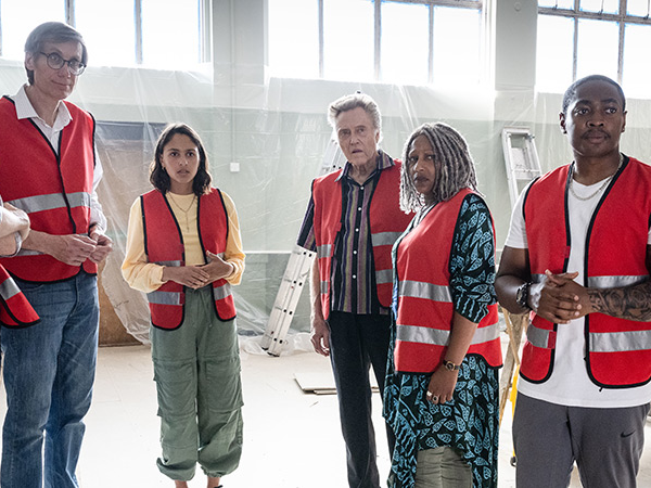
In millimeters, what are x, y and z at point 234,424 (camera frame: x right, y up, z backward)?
(-348, -692, -2162)

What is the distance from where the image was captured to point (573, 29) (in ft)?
22.5

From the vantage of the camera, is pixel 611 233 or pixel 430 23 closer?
pixel 611 233

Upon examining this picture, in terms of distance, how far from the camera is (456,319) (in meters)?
1.54

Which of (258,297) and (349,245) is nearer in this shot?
(349,245)

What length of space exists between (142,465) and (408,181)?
189cm

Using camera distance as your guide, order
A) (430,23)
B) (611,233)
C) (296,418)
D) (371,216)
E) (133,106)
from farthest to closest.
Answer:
(430,23)
(133,106)
(296,418)
(371,216)
(611,233)

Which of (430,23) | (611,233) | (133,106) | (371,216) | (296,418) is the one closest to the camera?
(611,233)

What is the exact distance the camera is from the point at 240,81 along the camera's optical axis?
5238mm

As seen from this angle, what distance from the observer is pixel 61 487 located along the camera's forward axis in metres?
1.72

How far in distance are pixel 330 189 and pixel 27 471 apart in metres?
1.33

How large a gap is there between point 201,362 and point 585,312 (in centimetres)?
132

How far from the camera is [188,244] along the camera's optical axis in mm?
2103

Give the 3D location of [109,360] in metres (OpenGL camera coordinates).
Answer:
(-1.83, -0.98, -4.65)

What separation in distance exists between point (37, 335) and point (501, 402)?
2189 millimetres

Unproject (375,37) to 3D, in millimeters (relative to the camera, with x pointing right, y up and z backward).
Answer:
(514, 2159, -6057)

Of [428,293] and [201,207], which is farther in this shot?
[201,207]

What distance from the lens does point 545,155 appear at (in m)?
6.36

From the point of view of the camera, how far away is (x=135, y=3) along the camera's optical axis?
519 cm

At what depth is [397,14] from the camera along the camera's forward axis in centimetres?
616

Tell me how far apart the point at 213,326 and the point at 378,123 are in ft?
3.12

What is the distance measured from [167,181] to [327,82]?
12.5 ft

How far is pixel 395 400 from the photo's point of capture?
5.34ft
